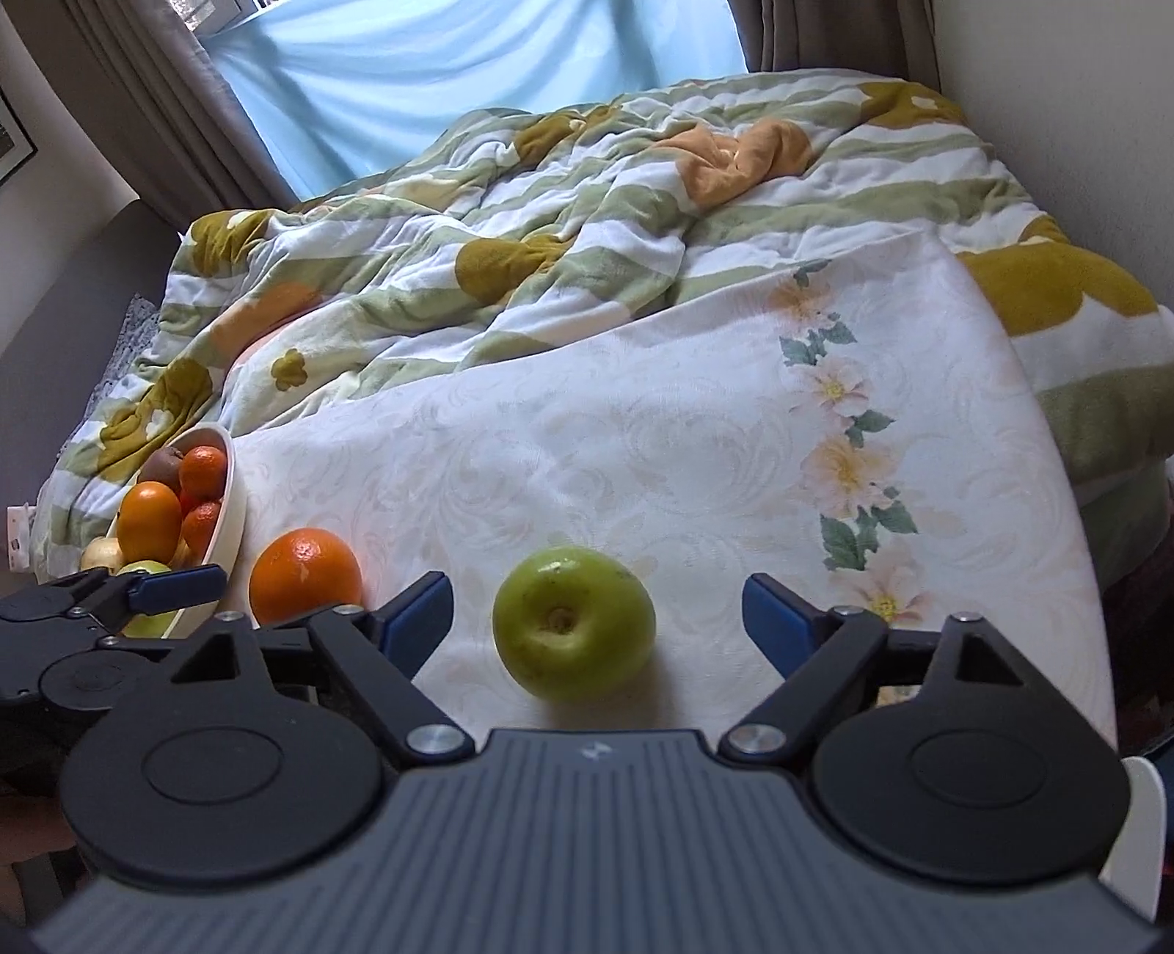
If you cut out the green apple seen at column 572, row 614 and the orange seen at column 307, row 568 and pasted them in a row keeping their left-to-right order, which would be leftmost, the orange seen at column 307, row 568 or the green apple?
the orange
As the camera sees it, on which side, left or right, is the green apple free to be touched without a sideways swipe also catching the orange seen at column 307, row 568?
right
